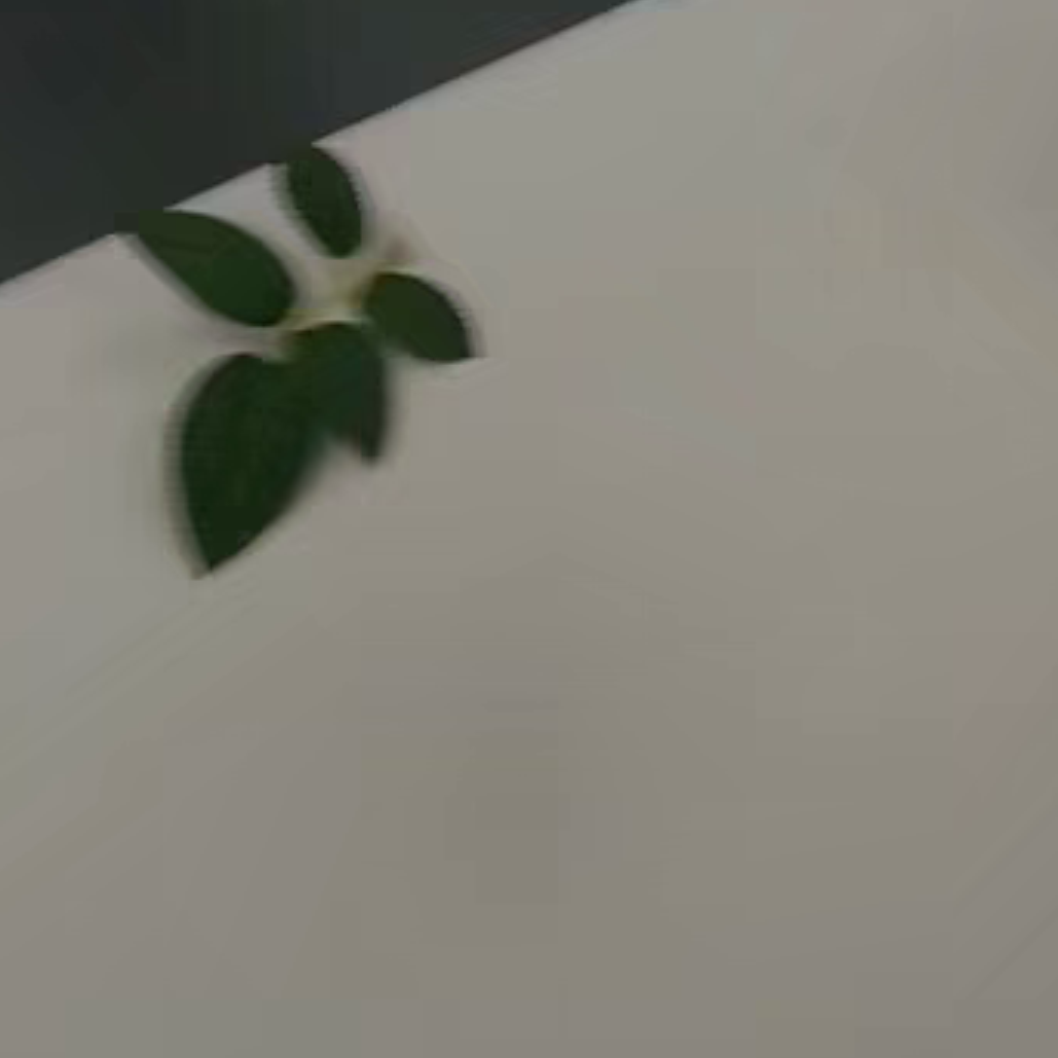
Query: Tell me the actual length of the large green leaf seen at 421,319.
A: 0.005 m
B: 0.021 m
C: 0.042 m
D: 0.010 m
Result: C: 0.042 m
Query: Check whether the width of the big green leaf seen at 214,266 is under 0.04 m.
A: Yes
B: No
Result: A: Yes
